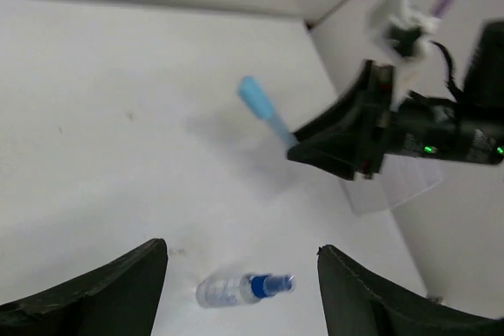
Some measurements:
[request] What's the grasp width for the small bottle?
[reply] 1.1 in
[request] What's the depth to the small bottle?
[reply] 14.1 in
